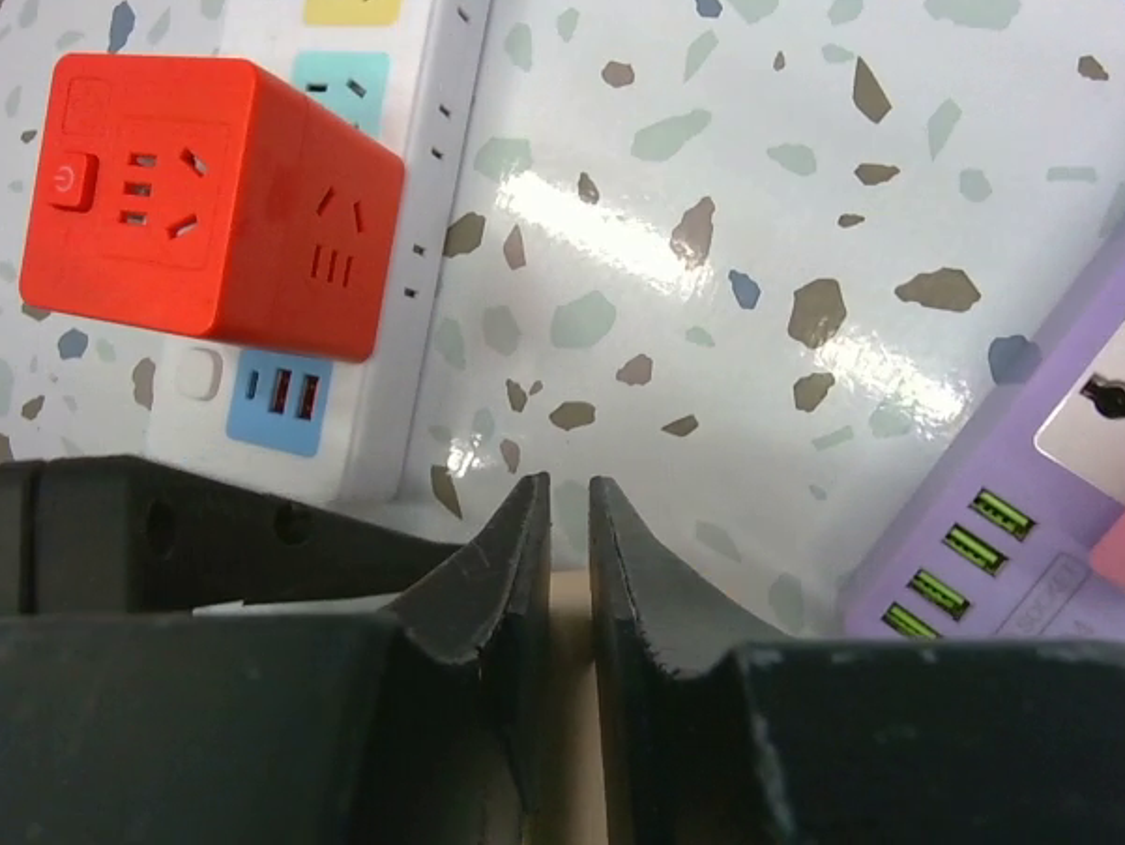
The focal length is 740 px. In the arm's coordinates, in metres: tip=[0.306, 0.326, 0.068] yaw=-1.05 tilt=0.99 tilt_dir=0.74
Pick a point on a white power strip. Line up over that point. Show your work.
White power strip: pixel (431, 47)
Spot straight below the gripper: (642, 485)
Offset right in the picture ≈ -0.053 m
Offset up in the picture ≈ 0.124 m
Picture right, in the arm's axes = (cos(yaw), sin(yaw)) = (cos(-1.05), sin(-1.05)) = (0.498, -0.867)
Picture up, in the arm's axes = (-sin(yaw), cos(yaw)) = (0.867, 0.498)
Move = offset right × picture right + offset up × picture up = -0.053 × (0.498, -0.867) + 0.124 × (0.867, 0.498) = (0.081, 0.108) m
New position = tip + move = (0.306, 0.326) + (0.081, 0.108) = (0.387, 0.434) m
Length of the move = √(0.081² + 0.108²) = 0.135 m
Lined up before moving (within 0.02 m)? 0.135 ≥ 0.02, so no
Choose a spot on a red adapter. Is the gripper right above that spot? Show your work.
Red adapter: pixel (210, 207)
Spot straight below the gripper: (642, 485)
Offset right in the picture ≈ -0.069 m
Offset up in the picture ≈ 0.059 m
Picture right, in the arm's axes = (cos(yaw), sin(yaw)) = (cos(-1.05), sin(-1.05)) = (0.498, -0.867)
Picture up, in the arm's axes = (-sin(yaw), cos(yaw)) = (0.867, 0.498)
Move = offset right × picture right + offset up × picture up = -0.069 × (0.498, -0.867) + 0.059 × (0.867, 0.498) = (0.017, 0.089) m
New position = tip + move = (0.306, 0.326) + (0.017, 0.089) = (0.323, 0.415) m
Length of the move = √(0.017² + 0.089²) = 0.091 m
Lined up (within 0.02 m)? 0.091 ≥ 0.02, so no
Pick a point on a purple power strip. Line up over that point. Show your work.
Purple power strip: pixel (1041, 591)
Spot straight below the gripper: (642, 485)
Offset right in the picture ≈ 0.092 m
Offset up in the picture ≈ -0.020 m
Picture right, in the arm's axes = (cos(yaw), sin(yaw)) = (cos(-1.05), sin(-1.05)) = (0.498, -0.867)
Picture up, in the arm's axes = (-sin(yaw), cos(yaw)) = (0.867, 0.498)
Move = offset right × picture right + offset up × picture up = 0.092 × (0.498, -0.867) + (-0.020) × (0.867, 0.498) = (0.028, -0.090) m
New position = tip + move = (0.306, 0.326) + (0.028, -0.090) = (0.334, 0.236) m
Length of the move = √(0.028² + (-0.090)²) = 0.094 m
Lined up before moving (within 0.02 m)? 0.094 ≥ 0.02, so no
